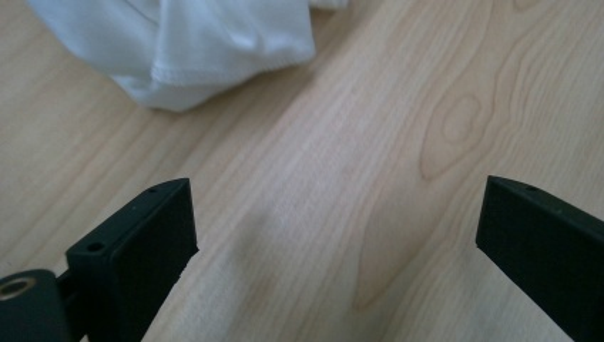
1. Find the distance between the spot at <13, 184> and the spot at <200, 183>. Answer in m.
About 0.088 m.
2. From the camera, how far is the spot at <504, 40>? Answer in m.
About 0.142 m from the camera.
3. camera to the spot at <54, 138> distance pls
Answer in m.
That's 0.145 m.
4. If you stretched a string from the spot at <255, 83> straight to the spot at <504, 40>, how long would it be? Answer in m.
0.117 m or so.
